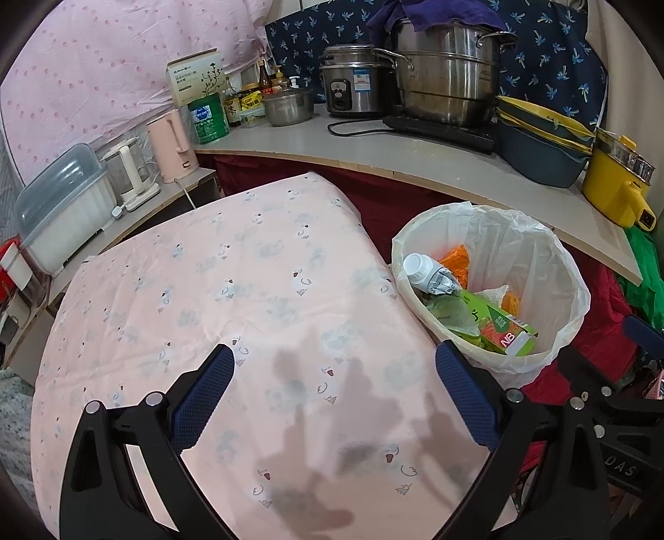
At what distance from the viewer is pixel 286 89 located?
700mm

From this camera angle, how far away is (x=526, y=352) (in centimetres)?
22.6

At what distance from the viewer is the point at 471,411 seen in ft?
0.233

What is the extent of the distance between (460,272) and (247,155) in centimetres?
58.6

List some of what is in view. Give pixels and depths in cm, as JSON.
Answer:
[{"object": "kettle", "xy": [172, 146], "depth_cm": 64.8}, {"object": "bin", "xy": [490, 233], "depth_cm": 33.3}, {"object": "green carton", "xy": [504, 328], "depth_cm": 26.1}, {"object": "white bottle", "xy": [428, 276], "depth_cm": 26.3}, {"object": "table", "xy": [233, 291], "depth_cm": 28.9}, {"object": "counter", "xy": [415, 162], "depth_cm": 42.2}]

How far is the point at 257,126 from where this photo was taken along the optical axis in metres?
0.821

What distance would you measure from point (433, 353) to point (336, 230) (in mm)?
204

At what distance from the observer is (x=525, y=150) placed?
33.9 centimetres

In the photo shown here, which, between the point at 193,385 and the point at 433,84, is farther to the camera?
the point at 433,84

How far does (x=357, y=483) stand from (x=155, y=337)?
10.62 inches

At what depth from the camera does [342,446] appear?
0.518 ft

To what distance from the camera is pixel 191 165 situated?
73.7 cm

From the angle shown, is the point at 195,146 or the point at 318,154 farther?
the point at 195,146

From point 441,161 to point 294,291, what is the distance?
36.6cm

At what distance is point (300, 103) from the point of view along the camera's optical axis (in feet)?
2.334

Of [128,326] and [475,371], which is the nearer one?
[475,371]

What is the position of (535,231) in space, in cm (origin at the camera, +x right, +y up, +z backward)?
(27.8, 5.2, -26.6)

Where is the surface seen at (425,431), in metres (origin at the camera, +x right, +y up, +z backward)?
(0.071, -0.123, -0.157)
